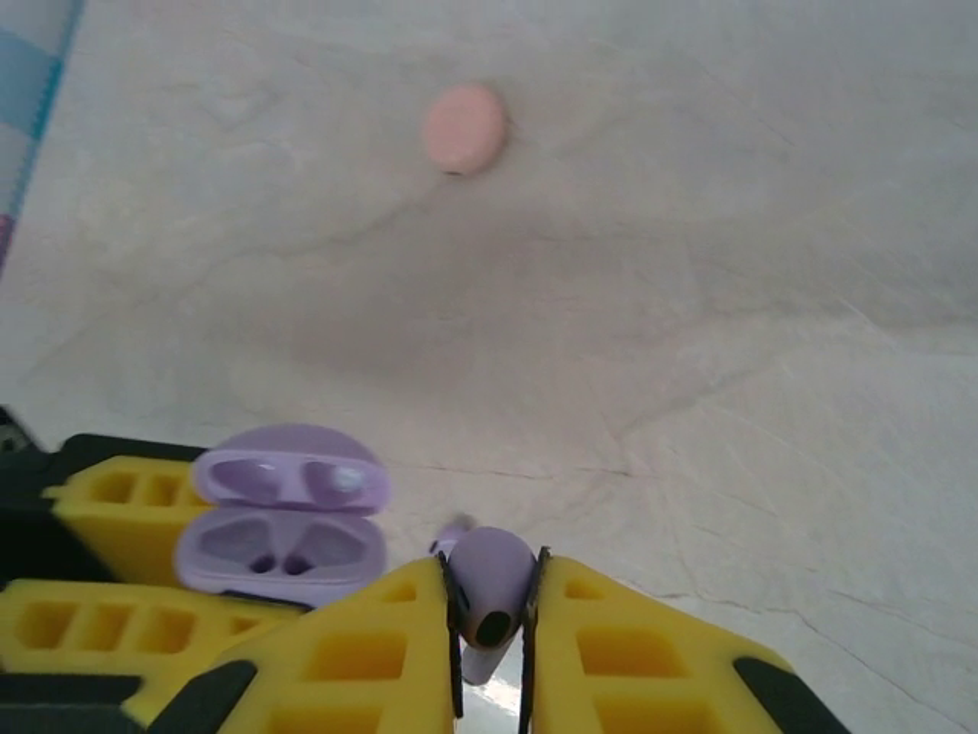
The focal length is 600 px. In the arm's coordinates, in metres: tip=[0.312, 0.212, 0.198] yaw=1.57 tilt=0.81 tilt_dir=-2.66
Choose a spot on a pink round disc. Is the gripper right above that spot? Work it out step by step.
Pink round disc: pixel (466, 118)
Spot straight below the gripper: (679, 542)
Error right in the image ≈ -0.088 m
Error up in the image ≈ 0.219 m
Image right, in the arm's axes = (cos(yaw), sin(yaw)) = (cos(1.57), sin(1.57)) = (0.001, 1.000)
Image up, in the arm's axes = (-sin(yaw), cos(yaw)) = (-1.000, 0.001)
Move = error right × image right + error up × image up = -0.088 × (0.001, 1.000) + 0.219 × (-1.000, 0.001) = (-0.219, -0.088) m
Target = tip + move = (0.312, 0.212) + (-0.219, -0.088) = (0.093, 0.124) m
Distance to move = √((-0.219)² + (-0.088)²) = 0.236 m
Lined up (within 0.02 m)? 0.236 ≥ 0.02, so no
